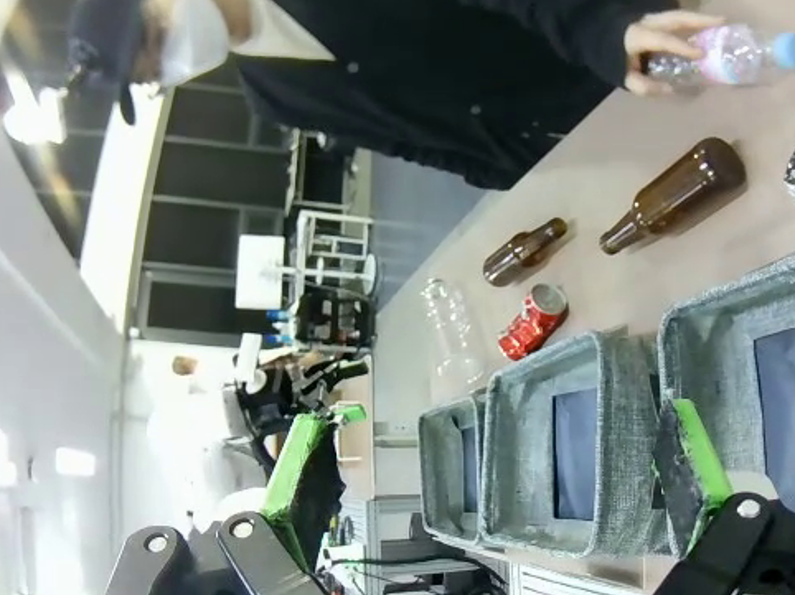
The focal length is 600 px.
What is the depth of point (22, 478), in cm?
238.2
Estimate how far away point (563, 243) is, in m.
0.813
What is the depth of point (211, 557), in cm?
9.2
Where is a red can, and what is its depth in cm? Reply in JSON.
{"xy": [545, 310], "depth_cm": 78.1}
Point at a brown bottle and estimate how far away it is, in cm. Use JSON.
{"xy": [698, 180], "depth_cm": 51.0}
